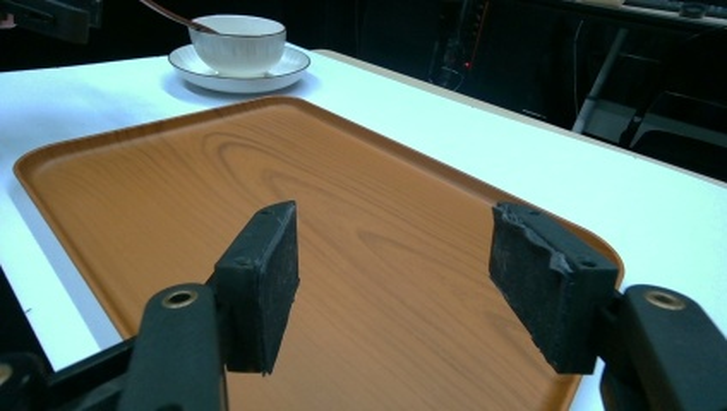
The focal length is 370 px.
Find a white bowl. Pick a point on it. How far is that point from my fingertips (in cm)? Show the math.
Where the fingertips would meet: pixel (392, 233), depth: about 11.2 cm
White bowl: pixel (240, 52), depth: about 42.6 cm
Ahead = object depth - fingertip depth = 42.6 - 11.2 = 31.4 cm
Right of the fingertips: about -14.8 cm
Down from the fingertips: about -18.6 cm
Distance = sqrt(ahead^2 + right^2 + down^2) = sqrt(31.4^2 + (-14.8)^2 + (-18.6)^2) = 39.4 cm
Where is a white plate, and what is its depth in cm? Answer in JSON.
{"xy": [196, 72], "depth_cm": 42.5}
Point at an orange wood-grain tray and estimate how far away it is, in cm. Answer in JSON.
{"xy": [407, 338], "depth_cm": 19.4}
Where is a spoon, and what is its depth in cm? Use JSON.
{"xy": [198, 26], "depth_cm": 42.0}
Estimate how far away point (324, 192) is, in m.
0.297
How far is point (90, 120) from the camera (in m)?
0.362
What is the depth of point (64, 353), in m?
0.170
